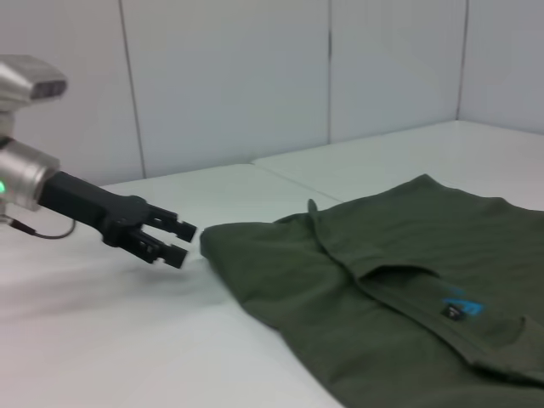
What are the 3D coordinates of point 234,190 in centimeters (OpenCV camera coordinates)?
(-6.7, -2.3, 80.8)

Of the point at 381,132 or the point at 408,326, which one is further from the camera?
the point at 381,132

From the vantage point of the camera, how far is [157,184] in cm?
85.1

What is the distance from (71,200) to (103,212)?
0.03 m

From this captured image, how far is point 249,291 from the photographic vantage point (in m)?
0.50

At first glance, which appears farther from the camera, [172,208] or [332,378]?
[172,208]

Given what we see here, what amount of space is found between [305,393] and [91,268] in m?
0.31

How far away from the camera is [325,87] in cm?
101.6

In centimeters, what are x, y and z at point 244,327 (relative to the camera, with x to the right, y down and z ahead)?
(-2.8, 10.6, 44.9)

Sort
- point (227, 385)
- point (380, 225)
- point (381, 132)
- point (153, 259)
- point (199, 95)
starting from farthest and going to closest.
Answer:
point (381, 132) > point (199, 95) > point (380, 225) > point (153, 259) > point (227, 385)

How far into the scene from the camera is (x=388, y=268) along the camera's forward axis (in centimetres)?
50.2

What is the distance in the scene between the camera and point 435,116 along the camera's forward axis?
1194 millimetres

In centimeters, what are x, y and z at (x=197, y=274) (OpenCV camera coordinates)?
(-8.4, 7.3, 54.7)

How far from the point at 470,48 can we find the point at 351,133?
34.3 centimetres

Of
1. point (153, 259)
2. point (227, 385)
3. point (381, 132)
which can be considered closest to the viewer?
point (227, 385)

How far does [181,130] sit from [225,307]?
1.586 ft

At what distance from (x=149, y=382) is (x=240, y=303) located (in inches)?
4.87

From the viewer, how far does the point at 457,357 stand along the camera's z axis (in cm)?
40.1

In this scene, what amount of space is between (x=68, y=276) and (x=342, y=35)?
2.272 feet

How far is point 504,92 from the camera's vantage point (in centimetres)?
111.4

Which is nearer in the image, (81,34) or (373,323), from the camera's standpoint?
(373,323)

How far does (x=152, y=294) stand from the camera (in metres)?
0.51

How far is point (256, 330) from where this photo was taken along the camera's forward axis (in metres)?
0.44
